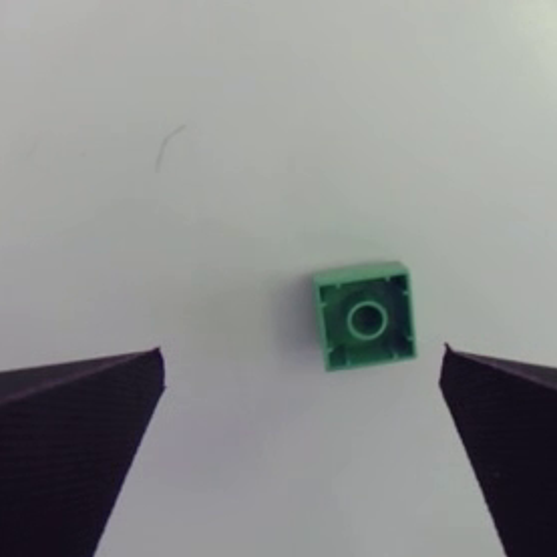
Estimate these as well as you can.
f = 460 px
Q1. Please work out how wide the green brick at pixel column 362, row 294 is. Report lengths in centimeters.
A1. The green brick at pixel column 362, row 294: about 3.2 cm.

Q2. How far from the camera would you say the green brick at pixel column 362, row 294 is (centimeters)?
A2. Looks like 15.6 cm.

